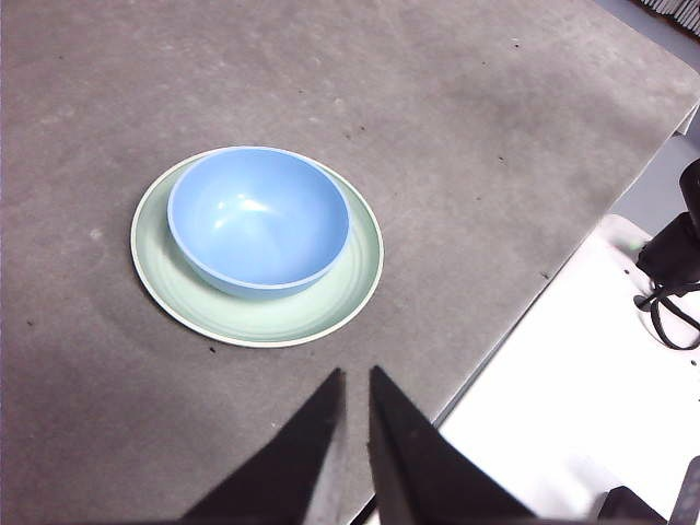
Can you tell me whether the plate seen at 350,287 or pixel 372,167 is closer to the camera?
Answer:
the plate seen at 350,287
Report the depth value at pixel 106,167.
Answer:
437 mm
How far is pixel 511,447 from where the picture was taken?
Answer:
381 mm
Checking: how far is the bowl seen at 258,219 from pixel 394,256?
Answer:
128 mm
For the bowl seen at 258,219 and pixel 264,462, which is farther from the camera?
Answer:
the bowl seen at 258,219
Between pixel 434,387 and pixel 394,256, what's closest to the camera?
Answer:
pixel 434,387
